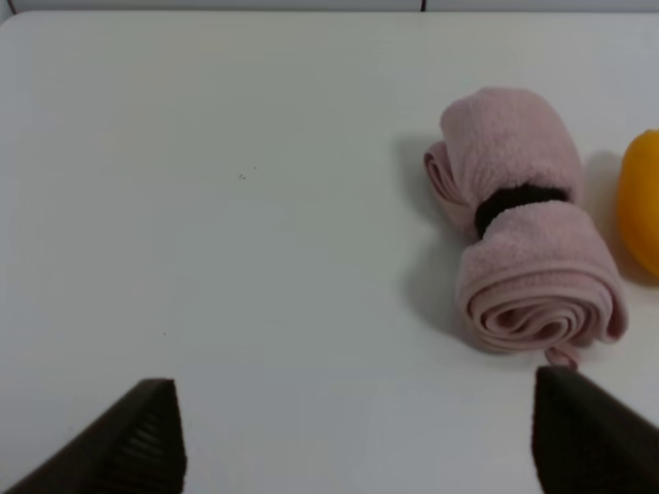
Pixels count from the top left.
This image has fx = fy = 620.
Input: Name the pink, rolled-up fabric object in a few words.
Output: A rolled towel.
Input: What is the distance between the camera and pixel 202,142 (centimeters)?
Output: 51.2 cm
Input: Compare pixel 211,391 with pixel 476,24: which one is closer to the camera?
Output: pixel 211,391
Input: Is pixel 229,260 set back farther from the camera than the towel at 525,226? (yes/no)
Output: yes
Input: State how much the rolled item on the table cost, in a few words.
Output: Can't tell from the photo.
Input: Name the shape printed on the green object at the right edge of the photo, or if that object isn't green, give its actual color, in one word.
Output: Yellow
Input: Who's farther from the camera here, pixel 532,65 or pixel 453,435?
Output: pixel 532,65
